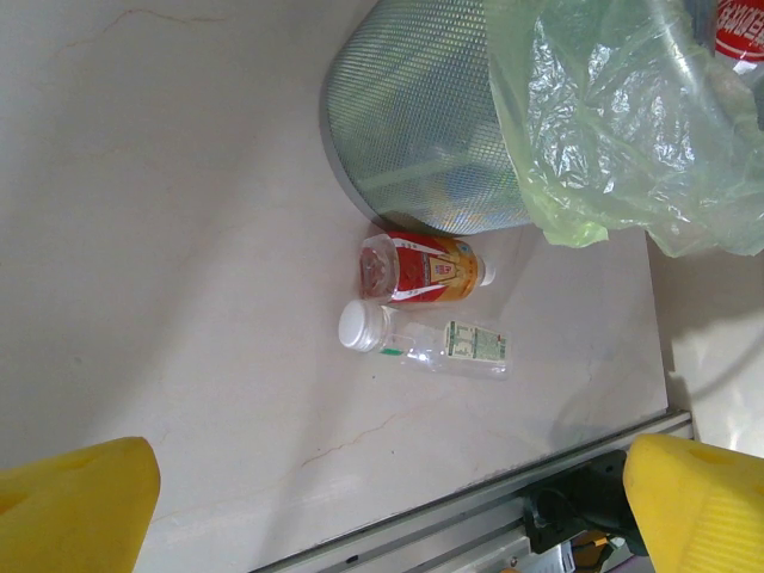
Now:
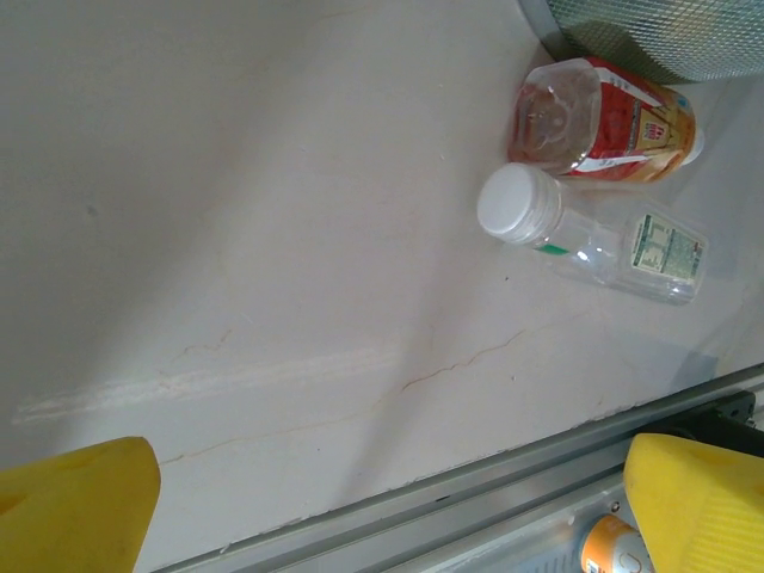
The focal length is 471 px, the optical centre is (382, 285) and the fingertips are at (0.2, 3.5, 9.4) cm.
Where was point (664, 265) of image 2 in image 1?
[474, 353]
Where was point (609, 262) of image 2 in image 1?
[435, 355]
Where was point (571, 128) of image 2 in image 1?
[387, 274]
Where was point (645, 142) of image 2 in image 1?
[437, 276]
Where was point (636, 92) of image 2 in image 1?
[423, 248]
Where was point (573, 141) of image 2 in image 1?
[388, 282]
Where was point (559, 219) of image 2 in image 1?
[390, 331]
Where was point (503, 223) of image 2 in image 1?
[351, 339]
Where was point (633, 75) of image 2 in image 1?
[424, 237]
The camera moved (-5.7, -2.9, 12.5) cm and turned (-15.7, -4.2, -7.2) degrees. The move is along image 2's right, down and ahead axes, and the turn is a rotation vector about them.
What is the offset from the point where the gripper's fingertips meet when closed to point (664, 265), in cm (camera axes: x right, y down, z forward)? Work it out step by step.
Match in image 1: (474, 353)
Lens distortion: small
Corrected for the turn = (474, 353) rotated by (15.7, 4.2, 7.2) degrees = (509, 237)
Disparity in x = 509 - 664 = -155 px
Pixels from centre = 509 - 382 = 127 px
Depth = (focal length * move right - pixels from centre * move ahead) / disparity = (471 * (-5.7) - 127 * 12.5) / (-155) = (-2684.7 - 1587.5) / (-155) = -4272.2 / (-155) = 27.6 cm
Right of the camera = (x - centre x) * depth / focal length = (664 - 382) * 27.6 / 471 = 16.5 cm
Down from the camera = (y - centre y) * depth / focal length = (265 - 285) * 27.6 / 471 = -1.2 cm
Offset = (right, down, depth) - fingertips = (16.5, -1.2, 27.6) - (0.2, 3.5, 9.4) = (16.3, -4.7, 18.2) cm
Is that point where the fingertips would close? no
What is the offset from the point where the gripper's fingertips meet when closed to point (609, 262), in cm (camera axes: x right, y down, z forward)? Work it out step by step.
Match in image 1: (435, 355)
Lens distortion: small
Corrected for the turn = (435, 355) rotated by (15.7, 4.2, 7.2) degrees = (469, 234)
Disparity in x = 469 - 609 = -140 px
Pixels from centre = 469 - 382 = 87 px
Depth = (focal length * move right - pixels from centre * move ahead) / disparity = (471 * (-5.7) - 87 * 12.5) / (-140) = (-2684.7 - 1087.5) / (-140) = -3772.2 / (-140) = 26.9 cm
Right of the camera ~ 13.1 cm
Down from the camera ~ -1.4 cm
Offset = (right, down, depth) - fingertips = (13.1, -1.4, 26.9) - (0.2, 3.5, 9.4) = (12.9, -4.9, 17.5) cm
Is that point where the fingertips would close? no
